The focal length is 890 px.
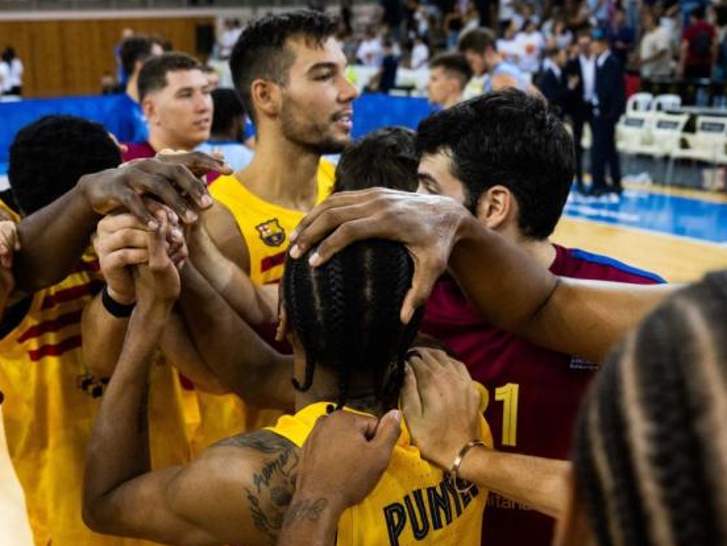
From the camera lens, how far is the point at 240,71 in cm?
374

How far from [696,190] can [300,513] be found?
513 inches

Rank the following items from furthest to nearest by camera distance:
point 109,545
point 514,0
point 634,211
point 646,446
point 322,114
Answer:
point 514,0, point 634,211, point 322,114, point 109,545, point 646,446

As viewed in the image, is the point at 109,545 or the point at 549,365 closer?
the point at 549,365

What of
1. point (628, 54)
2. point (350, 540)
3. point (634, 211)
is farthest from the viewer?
point (628, 54)

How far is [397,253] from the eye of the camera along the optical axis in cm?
168

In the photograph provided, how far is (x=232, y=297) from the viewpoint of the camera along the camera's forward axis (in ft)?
8.33

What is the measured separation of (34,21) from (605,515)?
2790 cm

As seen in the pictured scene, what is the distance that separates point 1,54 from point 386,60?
37.2 ft

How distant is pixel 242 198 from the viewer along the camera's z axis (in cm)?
342

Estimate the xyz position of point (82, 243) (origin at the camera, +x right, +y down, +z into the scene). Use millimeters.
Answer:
(-679, -73, 2102)

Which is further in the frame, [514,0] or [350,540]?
[514,0]

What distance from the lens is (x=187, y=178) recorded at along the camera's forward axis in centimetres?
203

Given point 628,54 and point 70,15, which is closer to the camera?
point 628,54

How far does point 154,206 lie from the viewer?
1.98 metres

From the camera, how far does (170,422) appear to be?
9.60ft

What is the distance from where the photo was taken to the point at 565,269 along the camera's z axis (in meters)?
2.41

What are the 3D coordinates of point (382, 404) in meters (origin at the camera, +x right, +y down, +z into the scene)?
(0.03, 0.25, 1.74)

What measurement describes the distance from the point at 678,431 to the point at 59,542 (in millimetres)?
2480

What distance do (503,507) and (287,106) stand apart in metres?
1.95

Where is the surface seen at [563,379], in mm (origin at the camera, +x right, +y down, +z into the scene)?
(475, 257, 2230)

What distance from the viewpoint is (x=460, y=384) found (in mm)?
1820

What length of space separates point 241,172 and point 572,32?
12.2 meters
